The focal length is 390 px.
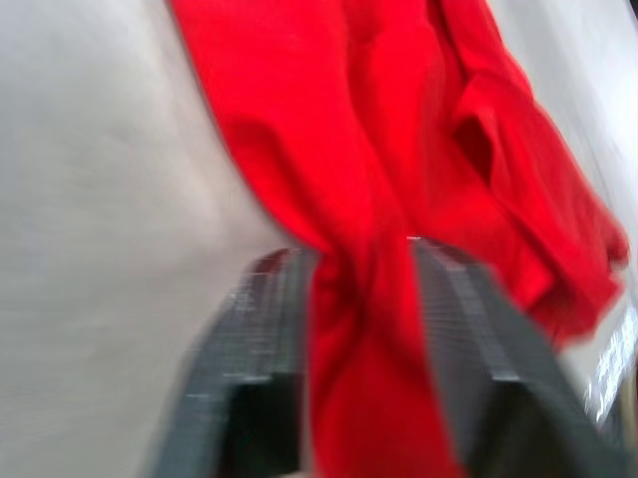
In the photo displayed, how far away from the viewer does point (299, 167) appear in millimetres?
107

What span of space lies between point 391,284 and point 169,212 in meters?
0.059

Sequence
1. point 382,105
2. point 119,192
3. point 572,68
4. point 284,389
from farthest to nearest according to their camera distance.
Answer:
point 572,68 > point 382,105 > point 119,192 > point 284,389

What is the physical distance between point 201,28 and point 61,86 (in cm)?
4.1

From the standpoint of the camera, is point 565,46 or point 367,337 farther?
point 565,46

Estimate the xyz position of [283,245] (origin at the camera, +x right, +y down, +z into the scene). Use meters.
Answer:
(-0.010, 0.002, 0.105)

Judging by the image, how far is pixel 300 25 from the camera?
118 mm

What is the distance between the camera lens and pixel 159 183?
9.4 cm

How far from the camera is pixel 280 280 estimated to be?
0.079 meters

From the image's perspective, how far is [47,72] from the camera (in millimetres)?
85

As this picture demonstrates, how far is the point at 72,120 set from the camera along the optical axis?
8.6 centimetres

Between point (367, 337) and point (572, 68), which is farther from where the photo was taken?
point (572, 68)

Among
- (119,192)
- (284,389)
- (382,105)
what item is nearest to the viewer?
(284,389)

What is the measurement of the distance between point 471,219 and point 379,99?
0.053 metres

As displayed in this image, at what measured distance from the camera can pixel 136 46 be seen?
0.327ft

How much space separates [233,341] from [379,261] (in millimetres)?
53

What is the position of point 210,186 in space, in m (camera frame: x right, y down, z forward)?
(-0.027, -0.013, 0.098)

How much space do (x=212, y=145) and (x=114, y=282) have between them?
1.69 inches

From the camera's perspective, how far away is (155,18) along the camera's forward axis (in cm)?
10.5

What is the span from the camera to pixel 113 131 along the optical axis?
0.301ft

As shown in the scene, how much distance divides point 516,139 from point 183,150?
13.0 cm

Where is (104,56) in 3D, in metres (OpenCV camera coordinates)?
(-0.052, -0.044, 0.094)

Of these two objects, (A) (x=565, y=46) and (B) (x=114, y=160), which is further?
(A) (x=565, y=46)
